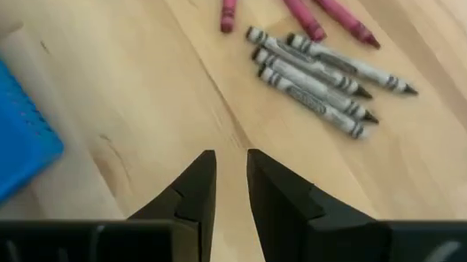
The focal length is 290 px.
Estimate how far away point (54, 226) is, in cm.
3.5
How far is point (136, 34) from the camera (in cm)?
19.3
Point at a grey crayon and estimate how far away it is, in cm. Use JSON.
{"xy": [354, 67], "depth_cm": 18.5}
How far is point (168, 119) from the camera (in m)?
0.185
